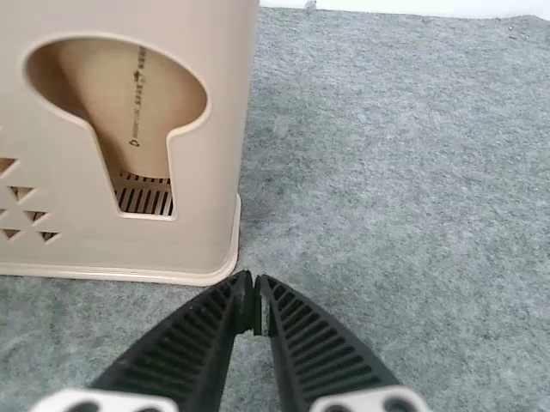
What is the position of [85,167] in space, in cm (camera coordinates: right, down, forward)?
(-6.0, -1.1, 12.7)

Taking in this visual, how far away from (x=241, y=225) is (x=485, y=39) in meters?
0.280

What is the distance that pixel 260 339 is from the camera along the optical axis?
0.561 ft

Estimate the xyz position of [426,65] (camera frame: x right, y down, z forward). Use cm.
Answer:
(12.0, -10.6, 30.2)

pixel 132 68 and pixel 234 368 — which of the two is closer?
pixel 132 68

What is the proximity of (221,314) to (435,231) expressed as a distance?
0.149m

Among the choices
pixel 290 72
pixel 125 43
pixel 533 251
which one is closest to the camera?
pixel 125 43

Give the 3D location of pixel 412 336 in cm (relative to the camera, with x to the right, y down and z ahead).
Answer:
(6.5, 6.1, 18.1)

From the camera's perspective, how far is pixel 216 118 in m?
0.116

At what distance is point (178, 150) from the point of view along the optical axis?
4.82 inches

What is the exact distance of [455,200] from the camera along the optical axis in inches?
9.02

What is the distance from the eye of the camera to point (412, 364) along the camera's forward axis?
6.84 inches

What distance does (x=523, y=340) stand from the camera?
186 millimetres

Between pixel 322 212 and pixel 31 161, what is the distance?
0.139 meters

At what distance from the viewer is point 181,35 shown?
9.4 cm

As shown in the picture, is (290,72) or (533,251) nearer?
(533,251)

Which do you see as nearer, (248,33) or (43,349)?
(248,33)

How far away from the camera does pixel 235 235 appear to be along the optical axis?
0.631ft

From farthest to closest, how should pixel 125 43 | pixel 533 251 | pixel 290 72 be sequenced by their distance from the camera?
pixel 290 72, pixel 533 251, pixel 125 43

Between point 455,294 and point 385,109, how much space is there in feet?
0.434

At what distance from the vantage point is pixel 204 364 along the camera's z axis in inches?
3.52

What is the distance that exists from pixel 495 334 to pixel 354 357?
0.131 m

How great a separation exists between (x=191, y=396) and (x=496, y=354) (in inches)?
6.29
